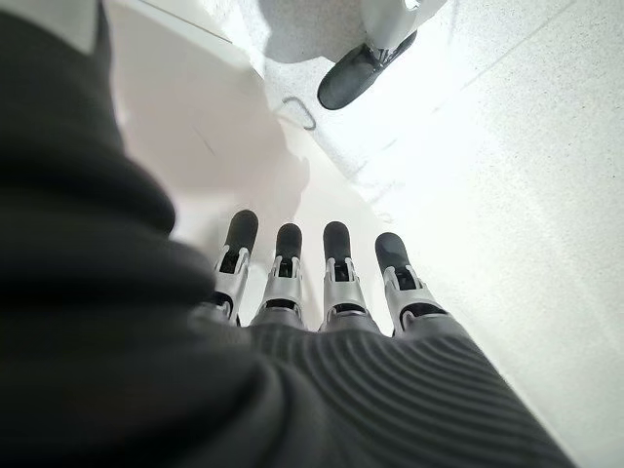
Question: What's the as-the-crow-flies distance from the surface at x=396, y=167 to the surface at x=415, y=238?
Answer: 15.7 cm

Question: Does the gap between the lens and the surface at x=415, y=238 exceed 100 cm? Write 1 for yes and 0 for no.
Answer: 0

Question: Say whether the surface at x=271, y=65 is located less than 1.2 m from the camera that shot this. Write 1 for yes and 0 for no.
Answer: 1

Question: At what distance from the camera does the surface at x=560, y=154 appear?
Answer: 50.5 cm

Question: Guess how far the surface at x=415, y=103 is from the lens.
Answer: 50.9 cm

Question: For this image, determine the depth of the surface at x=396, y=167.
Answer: 55.5 cm

